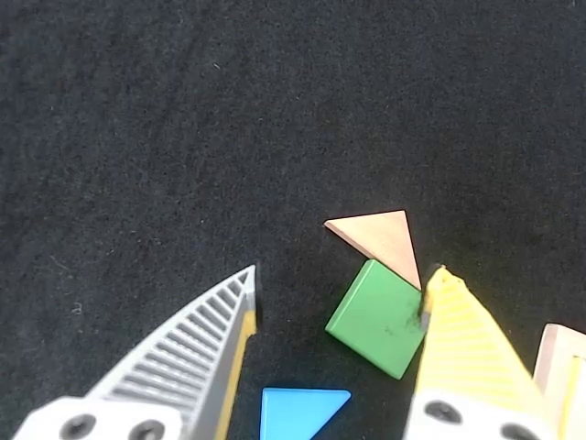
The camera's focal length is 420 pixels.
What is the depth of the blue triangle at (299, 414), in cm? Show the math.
Physical span ≈ 2.7 cm
Opposite edges: (261, 413), (332, 415)
Span in the image = √((332 - 261)² + (415 - 413)²) = 71 px
Depth = focal length × physical span / span in the image = 420 × 2.7 / 71 = 16.0 cm
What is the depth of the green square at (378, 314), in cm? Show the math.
Physical span ≈ 3.5 cm
Opposite edges: (346, 293), (420, 342)
Span in the image = √((420 - 346)² + (342 - 293)²) = 89 px
Depth = focal length × physical span / span in the image = 420 × 3.5 / 89 = 16.5 cm
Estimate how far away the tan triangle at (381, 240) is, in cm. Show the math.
Physical span ≈ 2.5 cm
Opposite edges: (371, 257), (400, 211)
Span in the image = √((400 - 371)² + (257 - 211)²) = 54 px
Depth = focal length × physical span / span in the image = 420 × 2.5 / 54 = 19.4 cm
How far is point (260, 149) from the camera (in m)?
0.179
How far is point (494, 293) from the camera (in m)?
0.184
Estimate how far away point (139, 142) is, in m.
0.173
